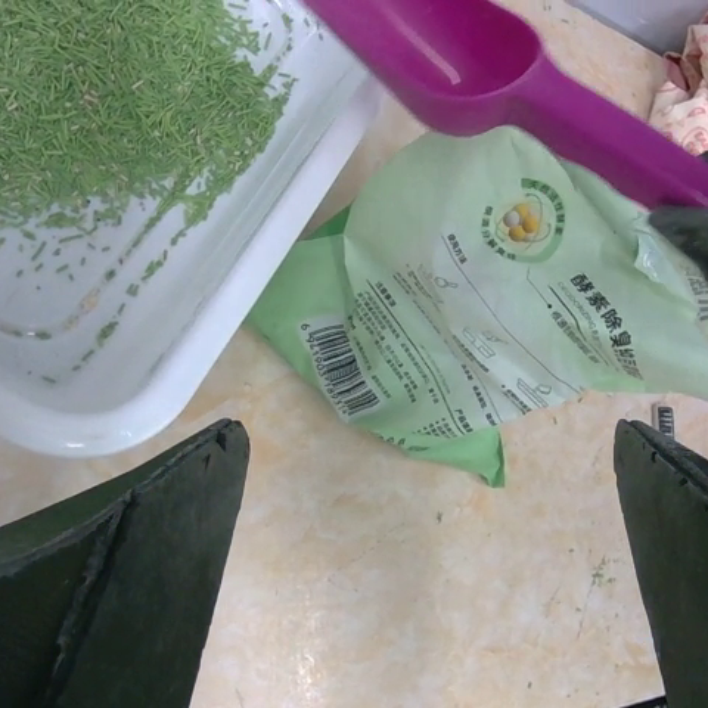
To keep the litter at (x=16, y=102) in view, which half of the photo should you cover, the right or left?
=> right
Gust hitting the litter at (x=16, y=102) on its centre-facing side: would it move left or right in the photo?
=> left
